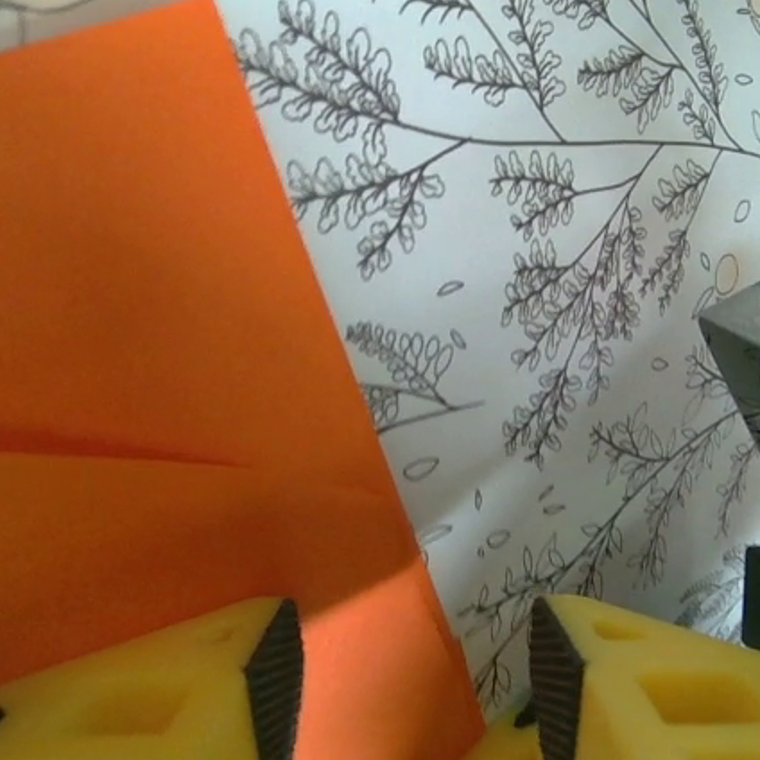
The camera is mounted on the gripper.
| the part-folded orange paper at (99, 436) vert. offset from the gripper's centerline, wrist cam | 3.2 centimetres up |
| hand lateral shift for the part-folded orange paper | 3.5 centimetres to the left |
